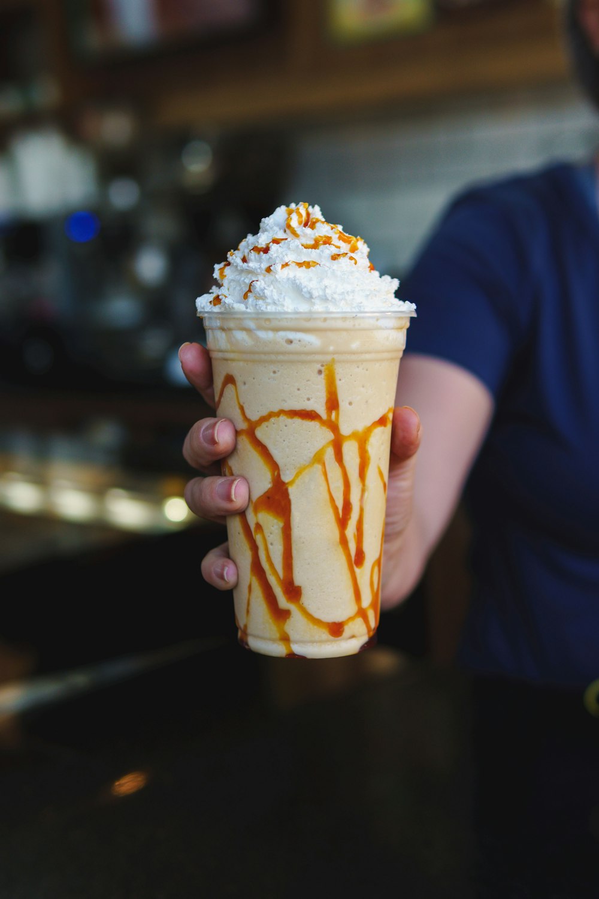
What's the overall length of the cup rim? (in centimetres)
approx. 9.7 centimeters
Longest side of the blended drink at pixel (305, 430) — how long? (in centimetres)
approx. 20.6 centimeters
